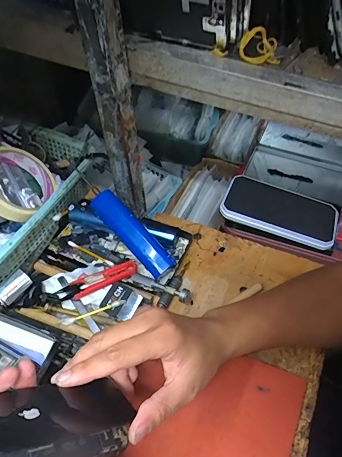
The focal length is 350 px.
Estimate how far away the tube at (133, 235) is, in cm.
45.8
